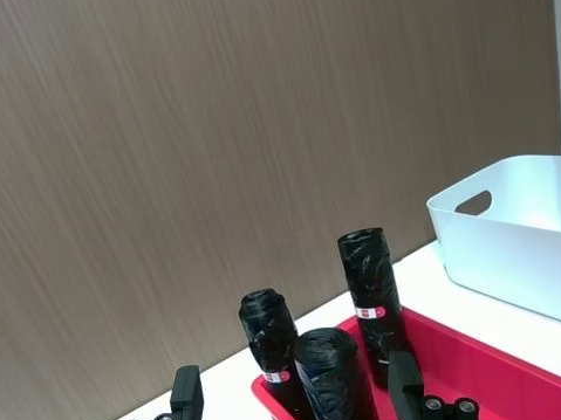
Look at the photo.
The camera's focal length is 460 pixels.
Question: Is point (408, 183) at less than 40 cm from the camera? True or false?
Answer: false

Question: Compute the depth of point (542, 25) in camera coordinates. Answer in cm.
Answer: approximately 79 cm

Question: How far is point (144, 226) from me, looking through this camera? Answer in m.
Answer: approximately 0.54 m

